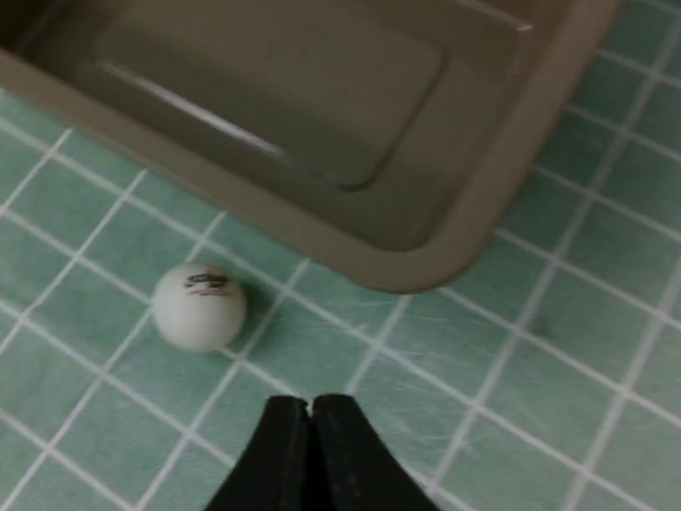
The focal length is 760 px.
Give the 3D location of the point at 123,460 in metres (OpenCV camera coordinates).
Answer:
(-0.077, 0.073, 0.267)

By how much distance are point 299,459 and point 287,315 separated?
18.7 cm

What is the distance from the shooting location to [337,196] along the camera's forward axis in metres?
0.298

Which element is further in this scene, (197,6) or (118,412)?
(197,6)

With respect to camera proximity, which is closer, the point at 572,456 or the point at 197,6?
the point at 572,456

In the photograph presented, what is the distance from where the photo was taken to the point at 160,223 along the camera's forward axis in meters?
0.289

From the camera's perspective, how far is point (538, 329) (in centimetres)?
28.4

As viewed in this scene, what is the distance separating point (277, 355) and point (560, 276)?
4.28 inches

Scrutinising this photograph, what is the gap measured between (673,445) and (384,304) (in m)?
0.109

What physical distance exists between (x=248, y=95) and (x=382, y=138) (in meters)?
0.057

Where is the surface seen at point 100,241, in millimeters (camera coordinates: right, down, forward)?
(-92, -5, 286)

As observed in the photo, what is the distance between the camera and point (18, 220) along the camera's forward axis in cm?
28.6

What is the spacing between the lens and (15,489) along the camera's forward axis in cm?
26.3

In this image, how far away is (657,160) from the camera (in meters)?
0.304

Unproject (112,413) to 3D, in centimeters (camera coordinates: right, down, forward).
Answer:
(-8.2, 5.7, 27.0)

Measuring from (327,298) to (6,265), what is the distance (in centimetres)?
12.3

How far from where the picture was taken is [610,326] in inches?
11.22

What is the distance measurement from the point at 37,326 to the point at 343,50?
16.3 centimetres

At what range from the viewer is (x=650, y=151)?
0.999 feet

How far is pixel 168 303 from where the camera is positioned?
253 mm
